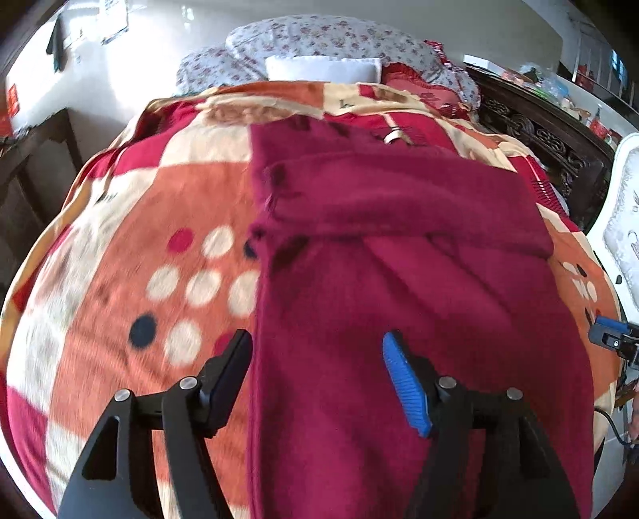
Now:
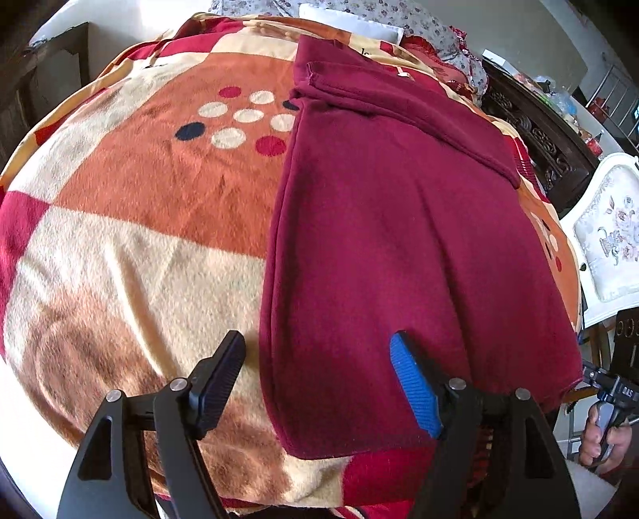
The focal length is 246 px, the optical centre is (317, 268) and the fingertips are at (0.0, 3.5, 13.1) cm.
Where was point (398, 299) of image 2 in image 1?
out of view
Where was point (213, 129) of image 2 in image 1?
[165, 326]
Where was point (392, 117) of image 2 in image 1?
[385, 235]
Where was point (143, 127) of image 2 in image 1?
[98, 322]
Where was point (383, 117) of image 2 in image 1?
[373, 239]
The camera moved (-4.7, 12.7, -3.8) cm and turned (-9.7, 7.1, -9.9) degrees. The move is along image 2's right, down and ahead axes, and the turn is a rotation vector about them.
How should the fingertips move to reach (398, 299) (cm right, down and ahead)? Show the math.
In image 1: out of view, so can't triangulate
Depth ≈ 13.9 cm
Right of the camera ≈ 4.8 cm
Down from the camera ≈ 1.8 cm
Offset = (right, down, depth) − fingertips = (4.8, 1.8, 13.9) − (0.0, 3.5, 13.1) = (4.8, -1.7, 0.8) cm
Is that point where the fingertips would close? maybe
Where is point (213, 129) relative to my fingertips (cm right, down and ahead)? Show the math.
In image 1: (165, 326)
Lens distortion: too large to triangulate
Depth ≈ 18.9 cm
Right of the camera ≈ -9.8 cm
Down from the camera ≈ -13.0 cm
Offset = (right, down, depth) − fingertips = (-9.8, -13.0, 18.9) − (0.0, 3.5, 13.1) = (-9.8, -16.5, 5.8) cm
Is that point where the fingertips would close? no
